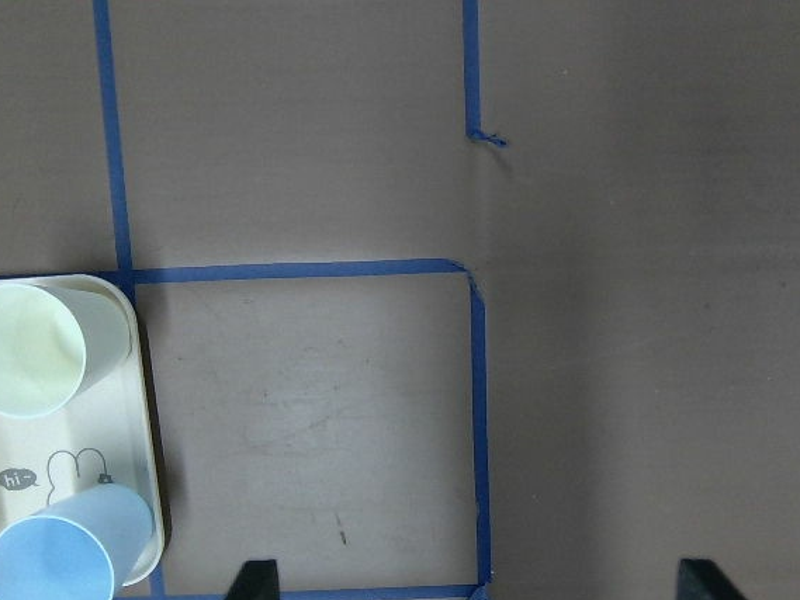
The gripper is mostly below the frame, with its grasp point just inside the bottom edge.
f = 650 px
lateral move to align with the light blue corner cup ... 10.5 inches left.
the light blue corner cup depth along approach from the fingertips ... 10.4 inches.
